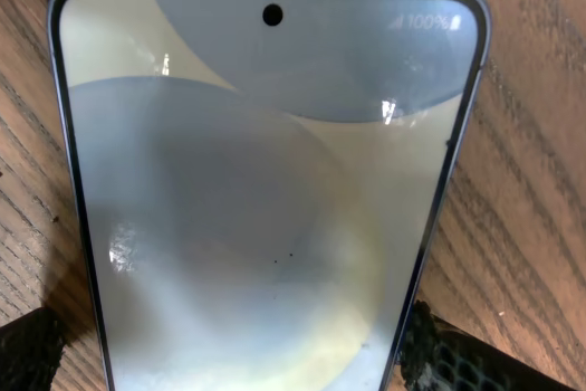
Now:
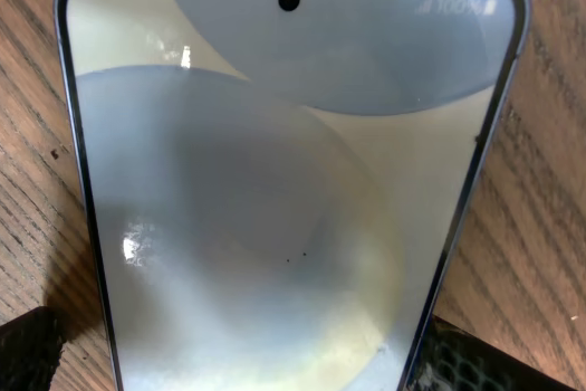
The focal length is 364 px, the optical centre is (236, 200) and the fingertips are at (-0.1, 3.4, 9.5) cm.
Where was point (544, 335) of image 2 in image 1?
[476, 330]
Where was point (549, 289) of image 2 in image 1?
[477, 288]
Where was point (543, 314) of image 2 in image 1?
[473, 311]
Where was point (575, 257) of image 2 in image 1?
[497, 257]
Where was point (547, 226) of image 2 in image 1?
[470, 230]
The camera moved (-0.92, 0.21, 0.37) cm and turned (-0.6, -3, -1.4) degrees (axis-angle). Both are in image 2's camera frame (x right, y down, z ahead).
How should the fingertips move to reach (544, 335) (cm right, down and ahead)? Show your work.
In image 1: (476, 330)
Lens distortion: small
Corrected for the turn = (476, 330) rotated by (0.6, 3, 1.4) degrees = (500, 337)
Parallax in x = 500 - 544 = -44 px
Pixels from centre = 500 - 236 = 264 px
Depth = (focal length · move right - pixels from centre · move ahead) / parallax = (364 · (-0.92) - 264 · 0.37) / (-44) = (-334.88 - 97.68) / (-44) = -432.56 / (-44) = 9.8 cm
Right of the camera = (x - centre x) · depth / focal length = (544 - 236) · 9.8 / 364 = 8.3 cm
Down from the camera = (y - centre y) · depth / focal length = (335 - 200) · 9.8 / 364 = 3.6 cm
From the fingertips = (right, down, depth) - fingertips = (8.3, 3.6, 9.8) - (-0.1, 3.4, 9.5) = (8.4, 0.2, 0.3) cm
Between the fingers? no
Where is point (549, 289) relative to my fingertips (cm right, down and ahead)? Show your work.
In image 1: (477, 288)
Lens distortion: small
Corrected for the turn = (477, 288) rotated by (0.6, 3, 1.4) degrees = (502, 293)
Parallax in x = 502 - 549 = -47 px
Pixels from centre = 502 - 236 = 266 px
Depth = (focal length · move right - pixels from centre · move ahead) / parallax = (364 · (-0.92) - 266 · 0.37) / (-47) = (-334.88 - 98.42) / (-47) = -433.3 / (-47) = 9.2 cm
Right of the camera = (x - centre x) · depth / focal length = (549 - 236) · 9.2 / 364 = 7.9 cm
Down from the camera = (y - centre y) · depth / focal length = (289 - 200) · 9.2 / 364 = 2.2 cm
From the fingertips = (right, down, depth) - fingertips = (7.9, 2.2, 9.2) - (-0.1, 3.4, 9.5) = (8.0, -1.2, -0.3) cm
Between the fingers? no
